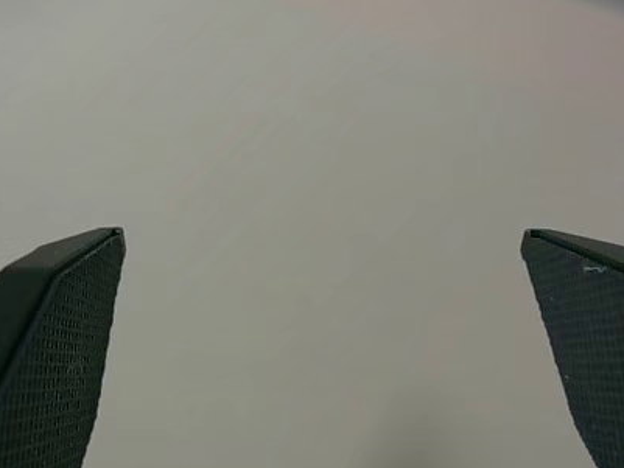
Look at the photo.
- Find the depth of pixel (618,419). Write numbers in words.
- eight centimetres
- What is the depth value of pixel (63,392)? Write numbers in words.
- seven centimetres
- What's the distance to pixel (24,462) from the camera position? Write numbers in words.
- six centimetres
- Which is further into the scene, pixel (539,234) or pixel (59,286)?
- pixel (539,234)
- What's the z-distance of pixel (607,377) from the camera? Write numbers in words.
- eight centimetres
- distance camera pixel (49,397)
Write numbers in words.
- seven centimetres
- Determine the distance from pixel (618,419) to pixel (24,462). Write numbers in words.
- seven centimetres
